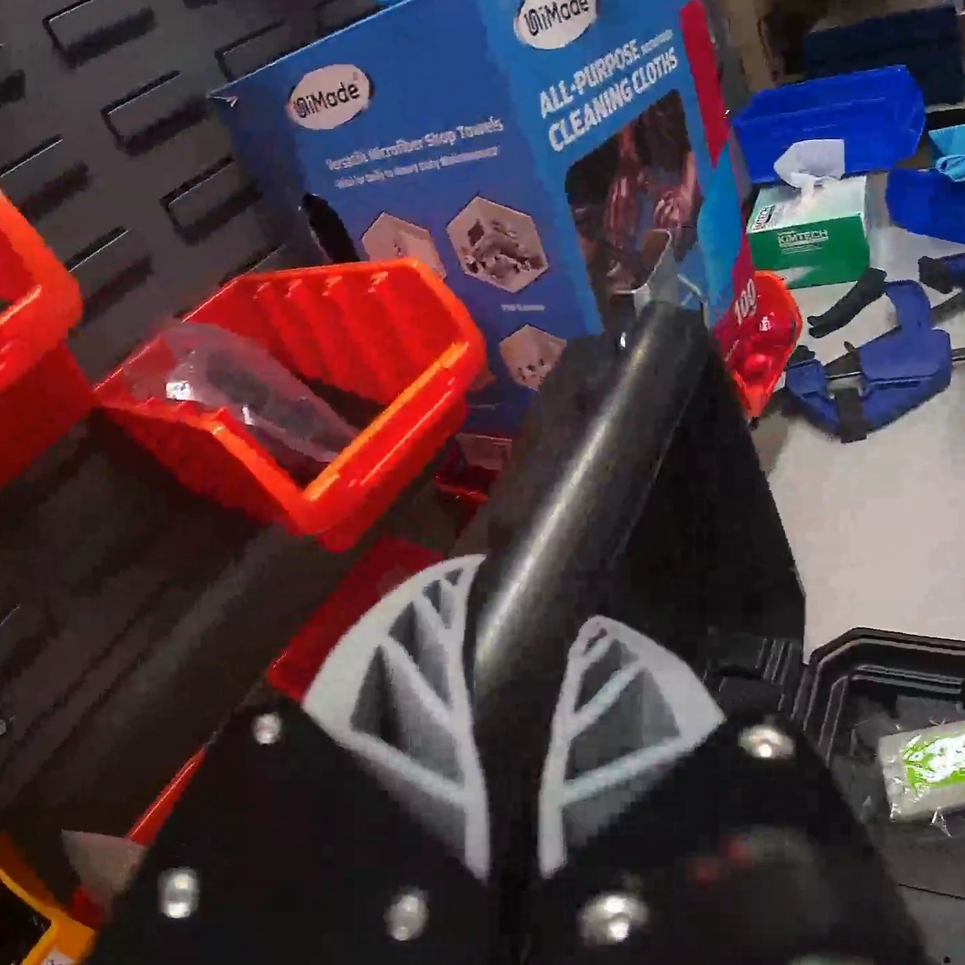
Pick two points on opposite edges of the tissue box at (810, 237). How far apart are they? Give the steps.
Actual size ≈ 9.6 cm
Opposite edges: (806, 194), (815, 284)
Size in pixels = √((815 − 806)² + (284 − 194)²) = 90 px
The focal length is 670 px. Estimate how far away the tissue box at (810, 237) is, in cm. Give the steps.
Distance from the camera = focal length × actual size ÷ size in pixels = 670 × 9.6 ÷ 90 = 71.5 cm
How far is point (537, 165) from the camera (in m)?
0.236
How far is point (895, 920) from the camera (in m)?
0.052
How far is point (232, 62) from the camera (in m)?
0.336
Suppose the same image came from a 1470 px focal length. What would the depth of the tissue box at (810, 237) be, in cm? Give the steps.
Distance from the camera = focal length × actual size ÷ size in pixels = 1470 × 9.6 ÷ 90 = 156.8 cm
